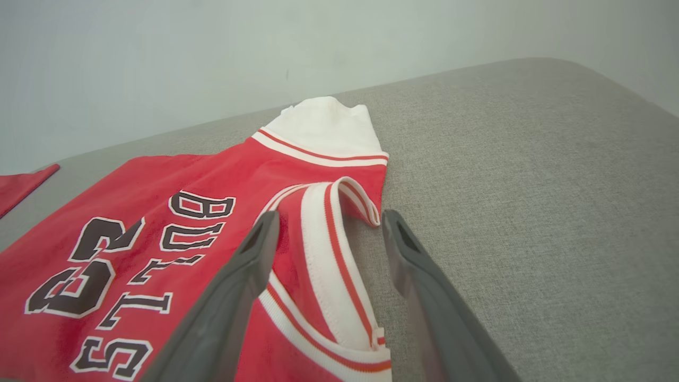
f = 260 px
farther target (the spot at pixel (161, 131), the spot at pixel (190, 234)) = spot at pixel (161, 131)
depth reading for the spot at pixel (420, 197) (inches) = 7.7
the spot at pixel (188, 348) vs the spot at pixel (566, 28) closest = spot at pixel (188, 348)
